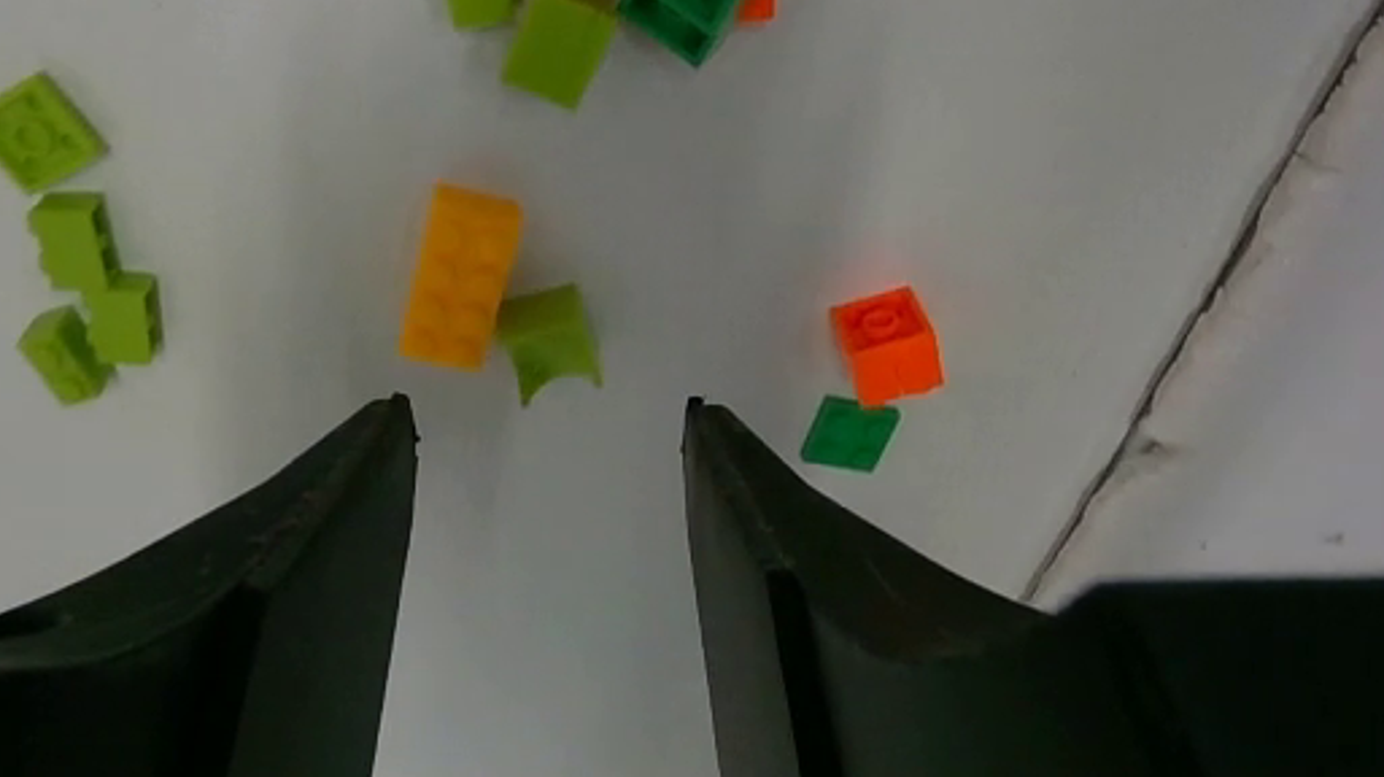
**Planning a pinch grasp on the small orange brick at <886, 333>: how wide is it?**
My estimate is 16 mm.

**Give me the depth of the small orange brick at <886, 333>.**
I'd estimate 193 mm.

